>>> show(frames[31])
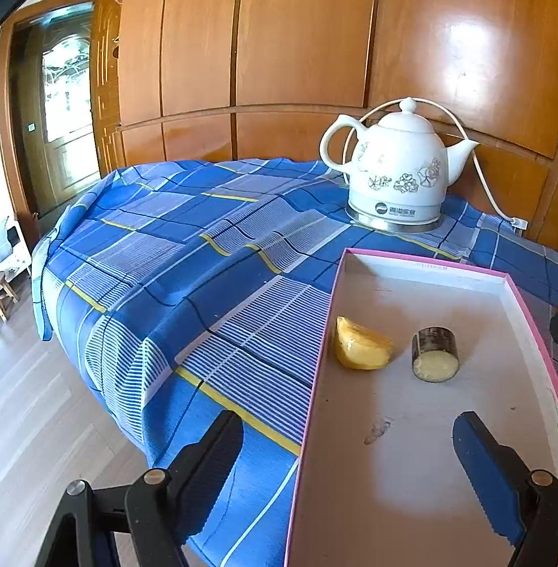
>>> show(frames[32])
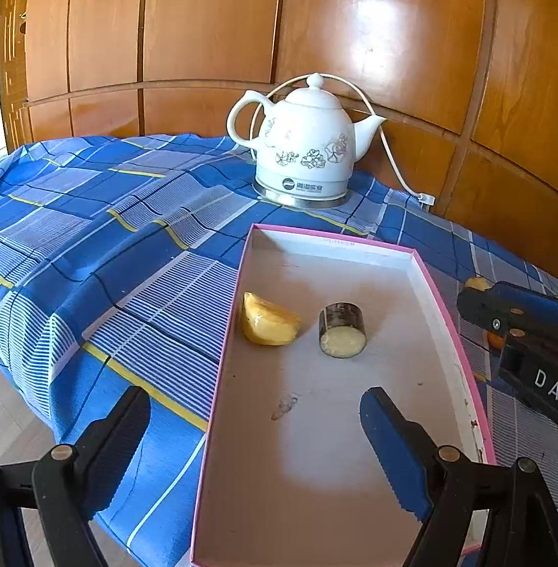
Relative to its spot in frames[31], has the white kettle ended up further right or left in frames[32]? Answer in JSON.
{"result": "left"}
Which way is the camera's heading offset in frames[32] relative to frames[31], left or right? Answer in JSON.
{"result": "right"}
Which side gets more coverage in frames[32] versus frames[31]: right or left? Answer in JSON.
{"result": "right"}
